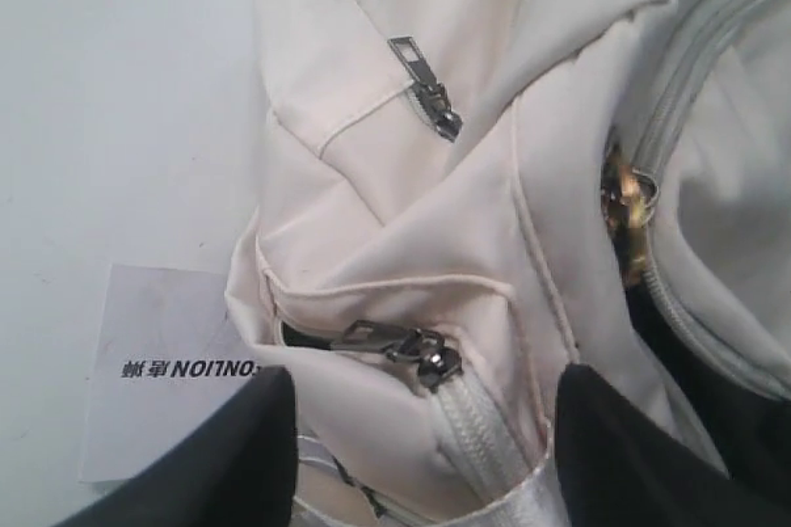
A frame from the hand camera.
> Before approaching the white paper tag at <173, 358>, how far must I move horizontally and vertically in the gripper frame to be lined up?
Left: 8.3 cm / down: 4.1 cm.
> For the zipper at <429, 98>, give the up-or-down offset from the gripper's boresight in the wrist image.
Up: 4.1 cm.
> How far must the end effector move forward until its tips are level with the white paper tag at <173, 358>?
8.9 cm.
